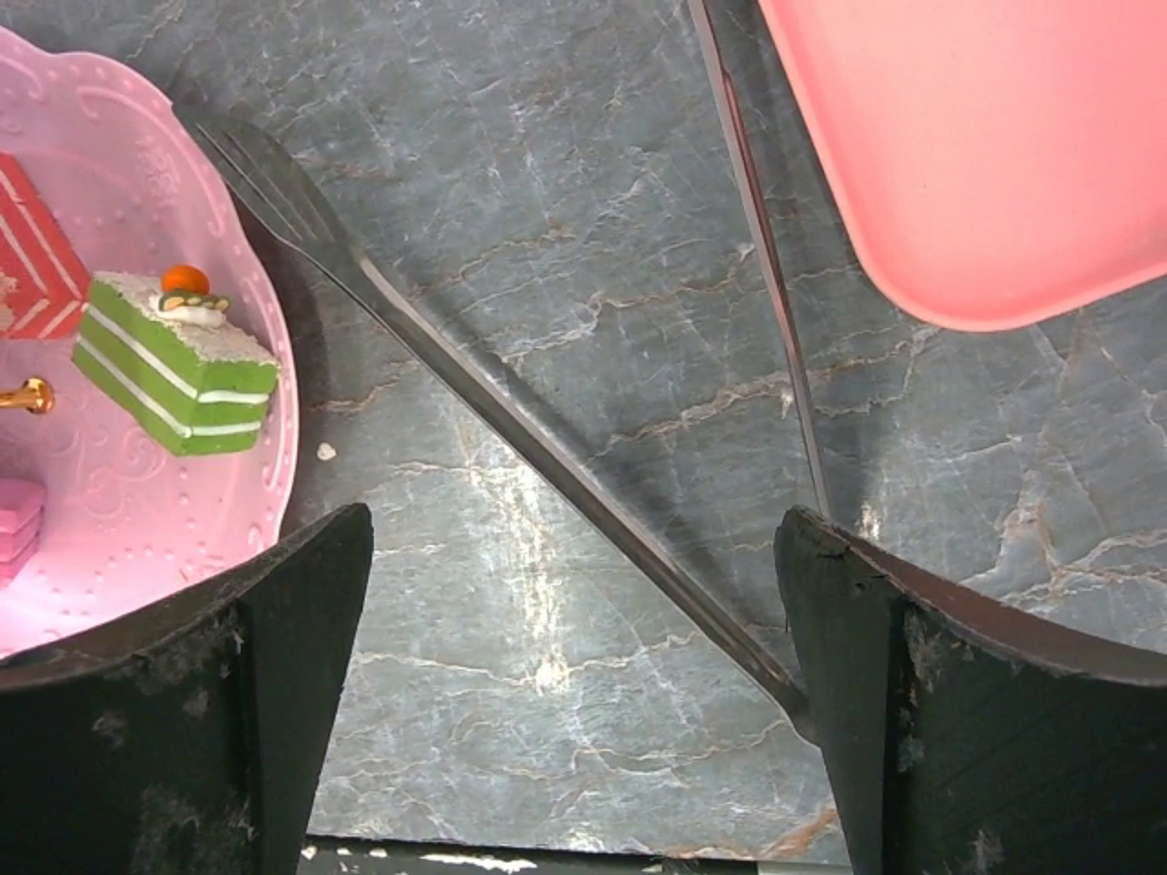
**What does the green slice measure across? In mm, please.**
47 mm

